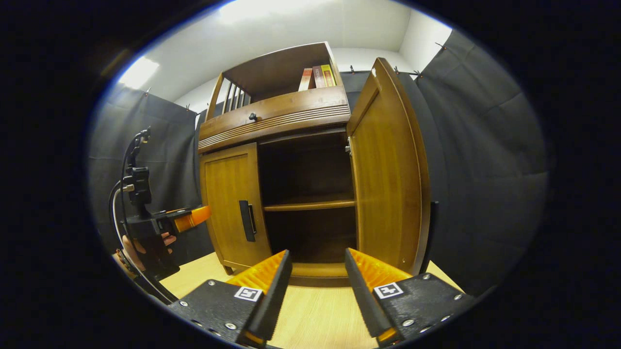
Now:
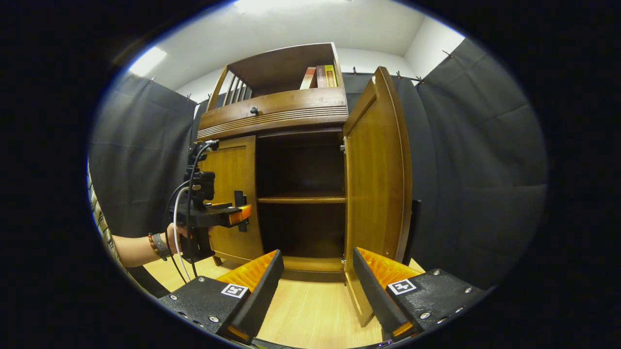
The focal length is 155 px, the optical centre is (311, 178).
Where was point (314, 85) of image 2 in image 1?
[312, 86]
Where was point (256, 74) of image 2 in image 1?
[253, 80]
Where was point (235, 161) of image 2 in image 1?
[237, 170]
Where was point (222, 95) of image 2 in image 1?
[221, 103]
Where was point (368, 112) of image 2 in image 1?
[372, 109]
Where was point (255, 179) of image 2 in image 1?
[259, 187]
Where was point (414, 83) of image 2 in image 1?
[413, 78]
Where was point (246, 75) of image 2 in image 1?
[243, 82]
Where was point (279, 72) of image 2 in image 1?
[276, 76]
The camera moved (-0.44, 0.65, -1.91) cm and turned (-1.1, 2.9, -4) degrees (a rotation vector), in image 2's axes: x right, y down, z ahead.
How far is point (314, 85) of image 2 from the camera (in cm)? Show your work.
Same point in image 1: (312, 86)
Lens distortion: too large to triangulate
Estimated depth ≈ 59.3 cm
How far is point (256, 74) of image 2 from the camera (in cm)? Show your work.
Same point in image 1: (253, 80)
Lens distortion: too large to triangulate
Estimated depth ≈ 64.9 cm
